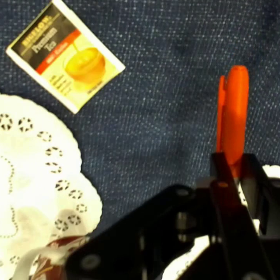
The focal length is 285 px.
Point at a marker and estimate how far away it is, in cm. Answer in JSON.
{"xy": [236, 111], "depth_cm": 15.9}
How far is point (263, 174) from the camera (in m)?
0.140
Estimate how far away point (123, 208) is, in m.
0.267
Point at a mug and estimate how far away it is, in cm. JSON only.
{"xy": [58, 258], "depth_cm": 25.6}
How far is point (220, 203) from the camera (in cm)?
10.6
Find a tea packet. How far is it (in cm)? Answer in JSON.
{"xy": [65, 58], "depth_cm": 20.6}
